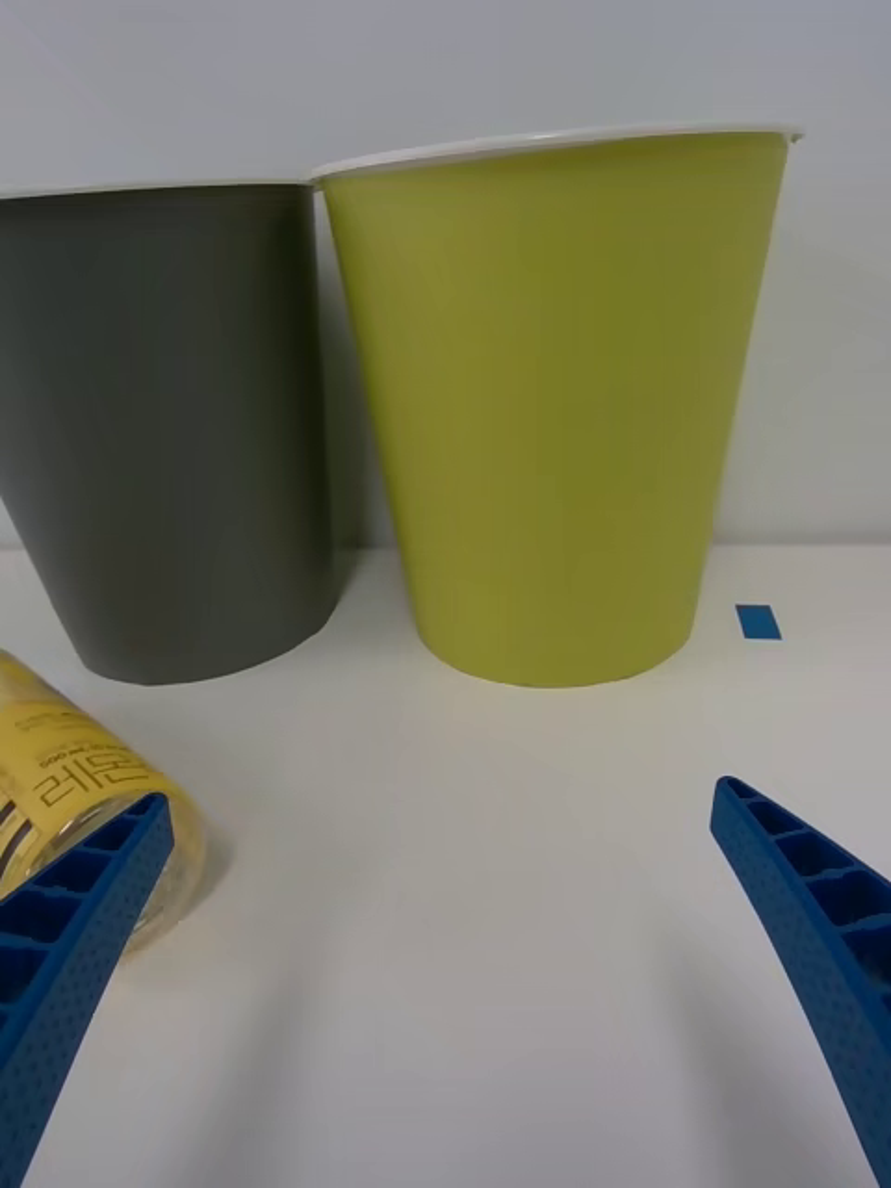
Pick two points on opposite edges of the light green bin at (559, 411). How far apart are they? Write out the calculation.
Physical span ≈ 23.0 cm
Edges: (554, 140), (628, 675)
Apparent span = √((628 − 554)² + (675 − 140)²) = 540 px
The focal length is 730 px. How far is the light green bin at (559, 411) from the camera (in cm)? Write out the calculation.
Distance = focal length × physical span ÷ apparent span = 730 × 23.0 ÷ 540 = 31.1 cm
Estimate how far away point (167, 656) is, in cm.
37.6
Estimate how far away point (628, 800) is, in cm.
28.5
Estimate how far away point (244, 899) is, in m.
0.255
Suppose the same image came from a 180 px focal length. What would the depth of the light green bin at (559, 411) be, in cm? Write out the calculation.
Distance = focal length × physical span ÷ apparent span = 180 × 23.0 ÷ 540 = 7.7 cm
